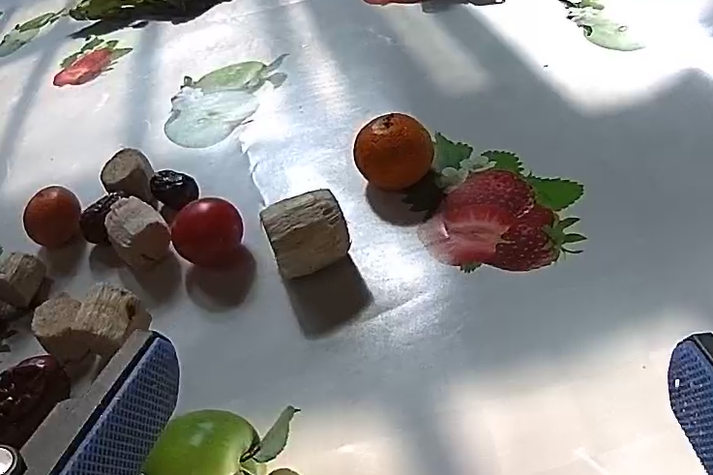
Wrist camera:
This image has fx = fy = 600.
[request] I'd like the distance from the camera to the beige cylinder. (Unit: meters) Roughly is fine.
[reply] ~0.21 m
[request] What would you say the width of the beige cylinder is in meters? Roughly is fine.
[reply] ~0.03 m
